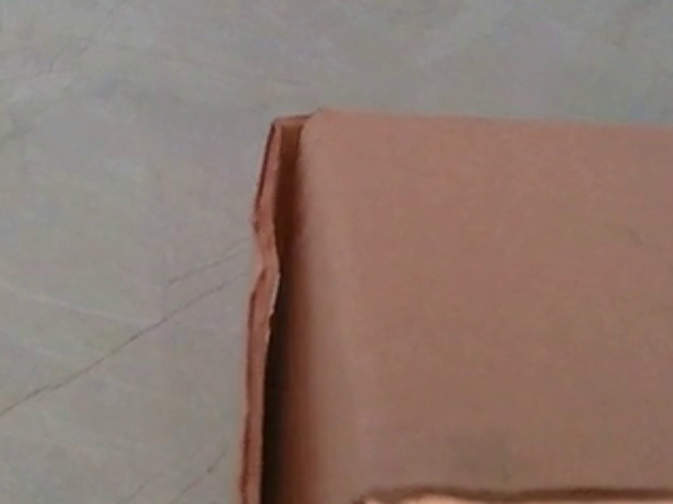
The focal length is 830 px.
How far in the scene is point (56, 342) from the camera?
159 mm

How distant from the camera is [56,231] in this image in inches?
6.94

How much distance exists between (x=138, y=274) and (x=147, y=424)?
36mm

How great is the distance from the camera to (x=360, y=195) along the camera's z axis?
0.189 ft

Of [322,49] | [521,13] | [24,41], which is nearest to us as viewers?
[24,41]

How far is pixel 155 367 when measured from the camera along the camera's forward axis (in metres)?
0.162

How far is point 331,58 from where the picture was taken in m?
0.246

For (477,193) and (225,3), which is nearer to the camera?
(477,193)

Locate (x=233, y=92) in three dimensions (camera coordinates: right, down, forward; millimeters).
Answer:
(-28, -43, 223)

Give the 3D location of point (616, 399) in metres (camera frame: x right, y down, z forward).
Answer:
(0.014, 0.008, 0.044)

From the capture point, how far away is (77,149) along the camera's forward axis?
19.4 cm

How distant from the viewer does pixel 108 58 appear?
0.218 metres

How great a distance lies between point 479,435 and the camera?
4.2 cm

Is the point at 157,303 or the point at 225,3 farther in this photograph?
the point at 225,3

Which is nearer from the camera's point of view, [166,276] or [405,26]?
[166,276]

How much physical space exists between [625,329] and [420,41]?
0.228 m

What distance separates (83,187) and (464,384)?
0.519 ft

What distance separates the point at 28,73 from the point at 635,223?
0.603ft

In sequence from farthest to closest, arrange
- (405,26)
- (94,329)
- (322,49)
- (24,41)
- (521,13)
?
(521,13)
(405,26)
(322,49)
(24,41)
(94,329)

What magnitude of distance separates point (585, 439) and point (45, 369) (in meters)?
0.132

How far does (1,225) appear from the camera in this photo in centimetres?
17.3

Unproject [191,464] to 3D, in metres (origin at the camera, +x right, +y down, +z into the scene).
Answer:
(-0.027, 0.039, 0.151)
